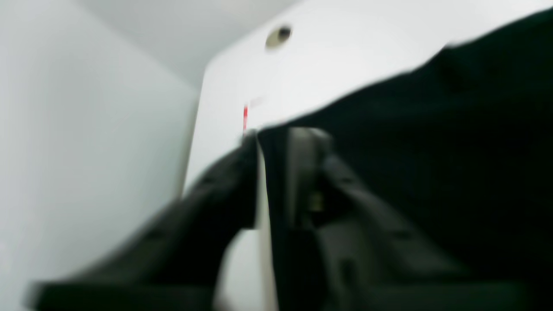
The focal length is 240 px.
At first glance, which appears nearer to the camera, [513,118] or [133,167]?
[513,118]

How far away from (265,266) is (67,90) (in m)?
0.62

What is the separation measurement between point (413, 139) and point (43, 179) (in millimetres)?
655

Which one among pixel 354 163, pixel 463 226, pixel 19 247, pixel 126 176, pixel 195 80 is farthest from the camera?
pixel 195 80

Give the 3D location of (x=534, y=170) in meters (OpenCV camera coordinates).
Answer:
(0.194, 0.009, 0.176)

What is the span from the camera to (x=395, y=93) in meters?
0.27

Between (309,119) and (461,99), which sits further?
(309,119)

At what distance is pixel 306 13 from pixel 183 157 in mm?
521

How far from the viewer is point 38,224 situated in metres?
0.44

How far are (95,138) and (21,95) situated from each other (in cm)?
14.9

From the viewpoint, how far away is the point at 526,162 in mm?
180

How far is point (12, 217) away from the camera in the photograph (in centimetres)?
41.5

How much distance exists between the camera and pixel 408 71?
28.2cm

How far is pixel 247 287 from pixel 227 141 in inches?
9.70

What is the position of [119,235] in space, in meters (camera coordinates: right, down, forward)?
(-0.368, 0.177, 0.532)

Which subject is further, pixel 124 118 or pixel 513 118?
pixel 124 118

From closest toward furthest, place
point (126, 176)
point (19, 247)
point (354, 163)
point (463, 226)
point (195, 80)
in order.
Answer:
point (463, 226) → point (354, 163) → point (19, 247) → point (126, 176) → point (195, 80)

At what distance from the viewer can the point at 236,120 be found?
44.8cm

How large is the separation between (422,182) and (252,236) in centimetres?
21.3

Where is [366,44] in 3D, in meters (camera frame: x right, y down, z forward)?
(0.124, -0.165, 0.341)

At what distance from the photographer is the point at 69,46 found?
572 mm

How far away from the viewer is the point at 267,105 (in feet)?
1.36

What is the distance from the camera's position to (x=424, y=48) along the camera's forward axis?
28.6cm
